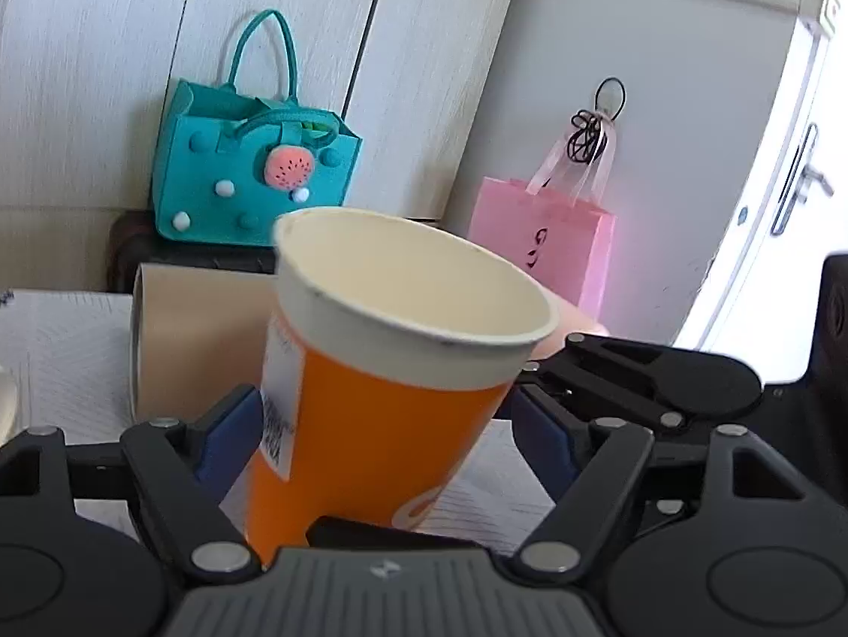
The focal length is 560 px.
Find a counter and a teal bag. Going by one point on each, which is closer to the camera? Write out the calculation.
Counter: pixel (60, 341), depth: about 27.4 cm
Teal bag: pixel (255, 161), depth: about 78.7 cm
Comparison: 27.4 < 78.7
Answer: counter
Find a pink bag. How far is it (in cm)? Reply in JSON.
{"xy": [541, 244], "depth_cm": 102.8}
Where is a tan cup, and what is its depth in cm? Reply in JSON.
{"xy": [195, 334], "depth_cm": 22.4}
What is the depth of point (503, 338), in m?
0.134
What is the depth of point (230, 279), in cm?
25.2
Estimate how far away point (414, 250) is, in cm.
19.8
